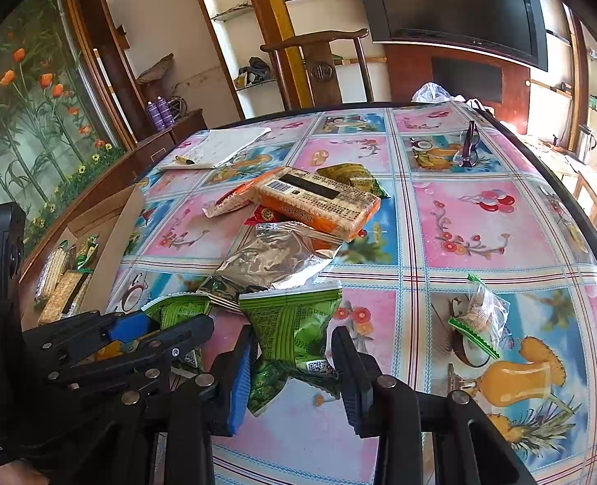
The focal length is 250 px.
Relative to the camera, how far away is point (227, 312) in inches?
7.01

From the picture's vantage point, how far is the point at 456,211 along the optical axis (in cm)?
20.5

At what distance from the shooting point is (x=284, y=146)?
0.406 metres

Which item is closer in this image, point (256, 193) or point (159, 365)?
point (159, 365)

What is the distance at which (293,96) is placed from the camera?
1.325 metres

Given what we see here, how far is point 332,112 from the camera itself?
0.511m

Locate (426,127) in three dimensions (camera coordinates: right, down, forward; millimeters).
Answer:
(217, -201, 361)

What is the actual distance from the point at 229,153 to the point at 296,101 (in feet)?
3.759

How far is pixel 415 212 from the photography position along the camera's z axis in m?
0.217

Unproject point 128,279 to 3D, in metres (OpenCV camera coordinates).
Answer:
(-0.197, 0.039, 0.243)

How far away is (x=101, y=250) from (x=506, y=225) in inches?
19.97

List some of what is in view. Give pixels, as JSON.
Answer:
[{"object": "small clear packet", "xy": [481, 316]}]

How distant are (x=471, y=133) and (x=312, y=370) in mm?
334

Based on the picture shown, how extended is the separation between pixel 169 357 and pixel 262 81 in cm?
152.9

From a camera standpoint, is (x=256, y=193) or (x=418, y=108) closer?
(x=256, y=193)

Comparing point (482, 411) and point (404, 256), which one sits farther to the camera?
point (404, 256)

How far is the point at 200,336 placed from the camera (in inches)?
5.55

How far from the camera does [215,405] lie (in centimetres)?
6.5
